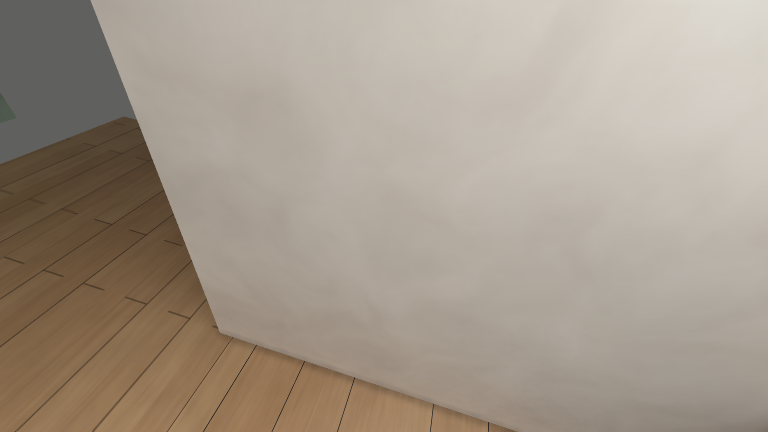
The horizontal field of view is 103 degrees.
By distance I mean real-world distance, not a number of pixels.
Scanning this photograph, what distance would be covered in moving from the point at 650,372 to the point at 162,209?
116.25 inches

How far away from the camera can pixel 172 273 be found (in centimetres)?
193.2

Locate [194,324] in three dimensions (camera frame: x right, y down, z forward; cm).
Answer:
(-105.0, 60.1, 170.3)

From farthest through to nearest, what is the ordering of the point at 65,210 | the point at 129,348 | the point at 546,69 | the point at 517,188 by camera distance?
the point at 65,210 → the point at 129,348 → the point at 517,188 → the point at 546,69

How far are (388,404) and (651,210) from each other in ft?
4.563

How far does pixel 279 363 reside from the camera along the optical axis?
5.272ft

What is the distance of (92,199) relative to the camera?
2.328 m

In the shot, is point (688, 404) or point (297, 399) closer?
point (688, 404)

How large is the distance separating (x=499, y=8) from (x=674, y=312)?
923mm

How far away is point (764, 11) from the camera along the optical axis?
47.1cm

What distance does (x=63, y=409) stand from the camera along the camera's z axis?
4.393 feet

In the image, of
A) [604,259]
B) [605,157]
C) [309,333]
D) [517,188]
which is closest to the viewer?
[605,157]

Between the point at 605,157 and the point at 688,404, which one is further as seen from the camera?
the point at 688,404

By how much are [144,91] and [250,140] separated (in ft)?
1.039

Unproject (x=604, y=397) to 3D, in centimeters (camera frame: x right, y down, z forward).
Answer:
(83.6, 68.8, 116.6)

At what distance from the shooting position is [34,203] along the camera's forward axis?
87.38 inches

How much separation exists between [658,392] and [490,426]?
75.0 cm

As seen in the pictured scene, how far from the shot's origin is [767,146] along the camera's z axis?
57.2 centimetres

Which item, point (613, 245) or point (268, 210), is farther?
point (268, 210)

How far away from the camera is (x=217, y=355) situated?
1.595 m

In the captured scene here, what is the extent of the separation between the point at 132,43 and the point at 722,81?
125.3 centimetres

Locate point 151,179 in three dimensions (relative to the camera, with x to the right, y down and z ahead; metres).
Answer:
(-1.966, -0.309, 2.601)

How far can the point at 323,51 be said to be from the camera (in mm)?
666
